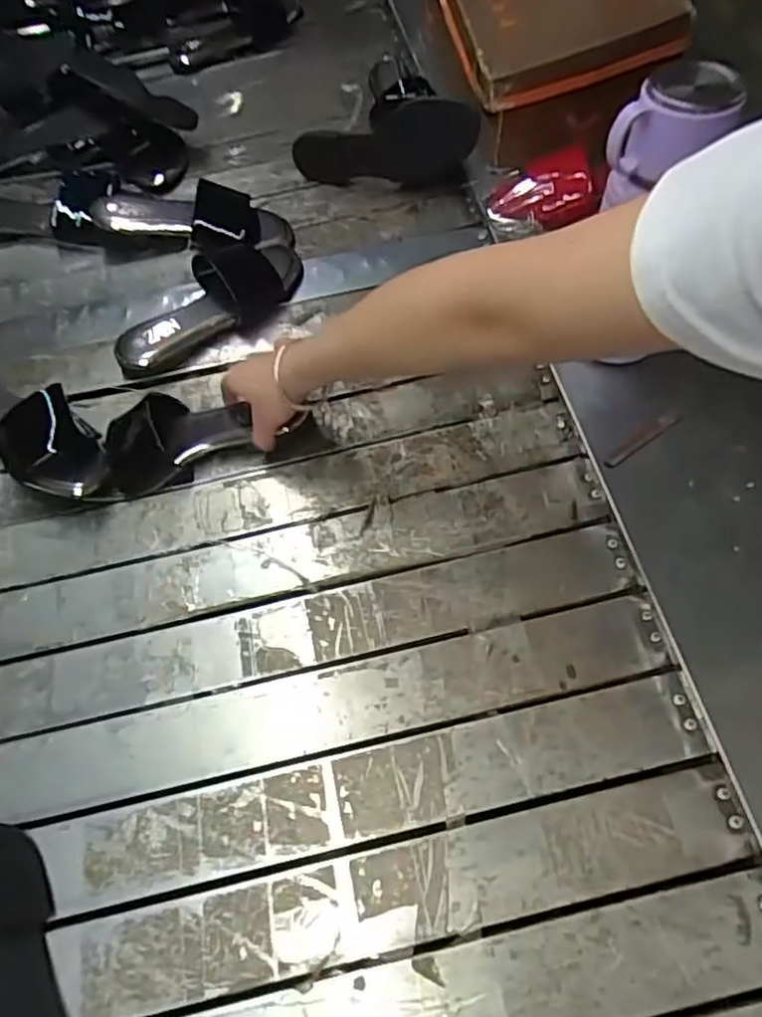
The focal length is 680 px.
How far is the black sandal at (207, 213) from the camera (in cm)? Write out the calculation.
Opposite edges: (93, 222), (289, 222)
True size ≈ 23.2 cm
Size in pixels = 289 - 93 = 196 px
Depth = focal length × true size / size in pixels = 680 × 23.2 / 196 = 80.5 cm
